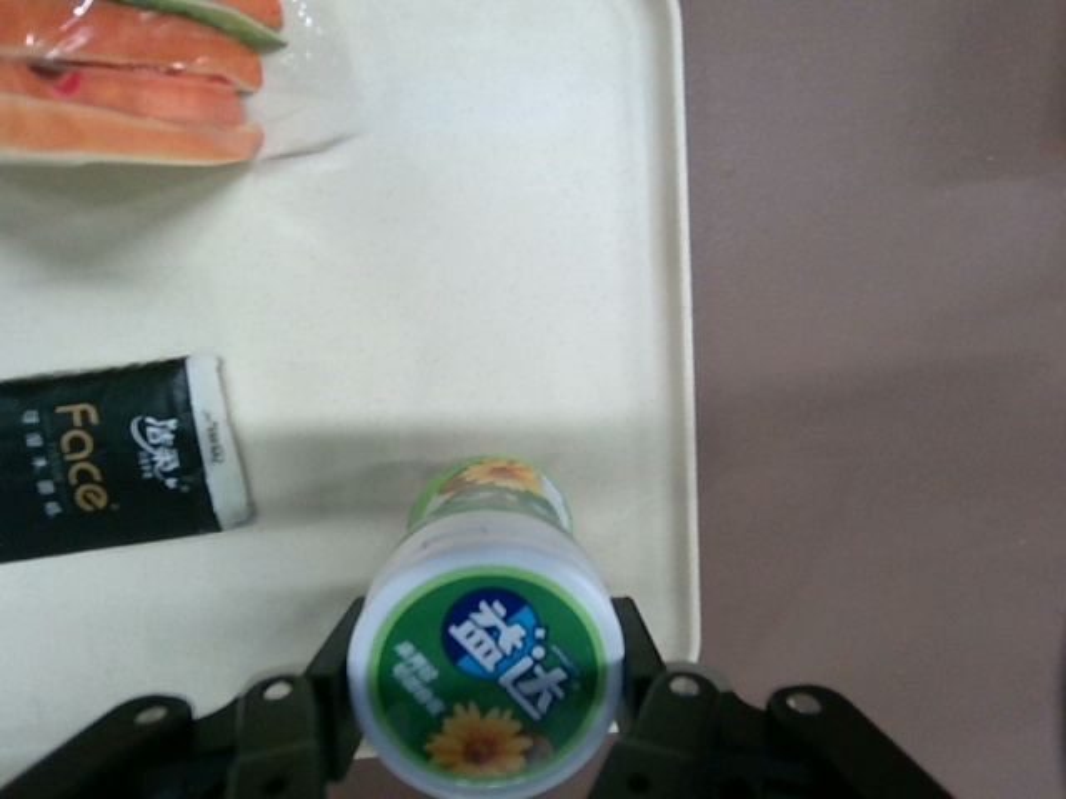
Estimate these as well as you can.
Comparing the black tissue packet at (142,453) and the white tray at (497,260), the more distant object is the white tray.
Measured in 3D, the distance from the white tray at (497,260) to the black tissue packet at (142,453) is 12.0 cm.
